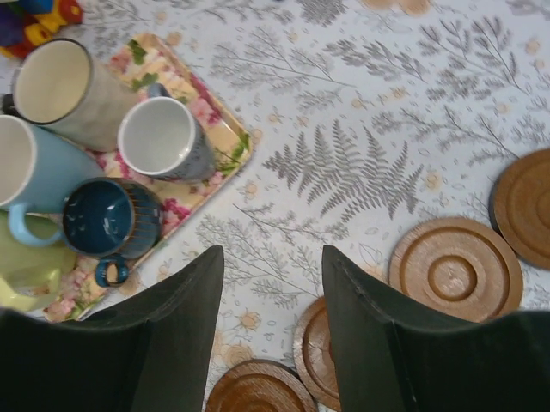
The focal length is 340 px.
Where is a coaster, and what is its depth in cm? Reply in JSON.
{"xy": [451, 263], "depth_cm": 30.2}
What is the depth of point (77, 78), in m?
0.325
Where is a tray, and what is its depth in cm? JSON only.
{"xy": [146, 62], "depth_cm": 40.0}
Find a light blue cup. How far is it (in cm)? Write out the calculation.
Pixel: (43, 166)
Edge pixels: (8, 210), (57, 137)
Apparent size = √((57 - 8)² + (210 - 137)²) = 88 px
Physical size ≈ 7.9 cm
Depth = focal length × physical size / apparent size = 340 × 7.9 / 88 = 30.5 cm
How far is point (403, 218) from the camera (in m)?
0.321
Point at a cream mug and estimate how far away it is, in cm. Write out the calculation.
Pixel: (65, 92)
Edge pixels: (55, 132), (91, 55)
Apparent size = √((91 - 55)² + (132 - 55)²) = 85 px
Physical size ≈ 7.9 cm
Depth = focal length × physical size / apparent size = 340 × 7.9 / 85 = 31.6 cm
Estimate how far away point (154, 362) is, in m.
0.066
